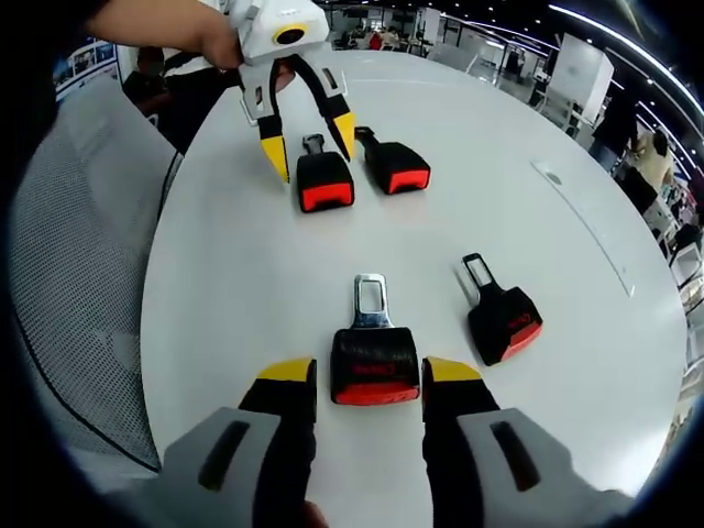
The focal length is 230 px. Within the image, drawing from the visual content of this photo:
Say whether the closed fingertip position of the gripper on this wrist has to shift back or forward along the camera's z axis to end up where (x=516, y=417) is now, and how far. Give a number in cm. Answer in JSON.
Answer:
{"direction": "back", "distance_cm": 7.6}

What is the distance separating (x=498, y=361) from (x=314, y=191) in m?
0.202

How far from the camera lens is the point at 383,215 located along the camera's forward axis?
22.1 cm

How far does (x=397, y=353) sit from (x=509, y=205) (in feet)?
0.837

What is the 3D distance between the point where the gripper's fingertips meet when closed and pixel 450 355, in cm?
6.8

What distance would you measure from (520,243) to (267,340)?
0.267 meters

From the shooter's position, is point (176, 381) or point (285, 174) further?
point (285, 174)

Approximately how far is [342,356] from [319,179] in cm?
14.8

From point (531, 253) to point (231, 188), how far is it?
355mm

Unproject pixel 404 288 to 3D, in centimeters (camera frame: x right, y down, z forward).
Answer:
(3.6, 1.9, 17.9)

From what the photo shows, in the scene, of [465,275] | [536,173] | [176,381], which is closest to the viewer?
[176,381]

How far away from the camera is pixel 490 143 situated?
345 mm

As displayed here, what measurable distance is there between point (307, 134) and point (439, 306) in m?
0.299

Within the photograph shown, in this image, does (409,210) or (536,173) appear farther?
(536,173)

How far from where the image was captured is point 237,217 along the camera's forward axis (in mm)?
212

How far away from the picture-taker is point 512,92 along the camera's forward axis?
2.883 meters

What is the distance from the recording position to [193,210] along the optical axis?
21.7cm

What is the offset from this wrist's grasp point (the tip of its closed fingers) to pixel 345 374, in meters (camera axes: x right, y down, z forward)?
(-0.011, -0.002, -0.008)

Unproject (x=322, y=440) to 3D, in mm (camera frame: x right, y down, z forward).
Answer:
(-22, 111, 116)

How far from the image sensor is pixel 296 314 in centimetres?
16.3

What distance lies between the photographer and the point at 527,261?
0.204 metres

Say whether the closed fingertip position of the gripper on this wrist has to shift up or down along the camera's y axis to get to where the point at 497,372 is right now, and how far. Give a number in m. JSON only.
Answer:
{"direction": "down", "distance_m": 0.021}

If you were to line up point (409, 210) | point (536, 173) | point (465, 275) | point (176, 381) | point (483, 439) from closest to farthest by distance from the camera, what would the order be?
point (483, 439) → point (176, 381) → point (465, 275) → point (409, 210) → point (536, 173)

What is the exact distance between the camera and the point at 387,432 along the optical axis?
121 mm

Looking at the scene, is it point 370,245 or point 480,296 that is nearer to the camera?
point 480,296

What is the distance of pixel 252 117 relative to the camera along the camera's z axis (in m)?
0.167

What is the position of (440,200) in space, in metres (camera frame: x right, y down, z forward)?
(0.091, -0.070, 0.240)
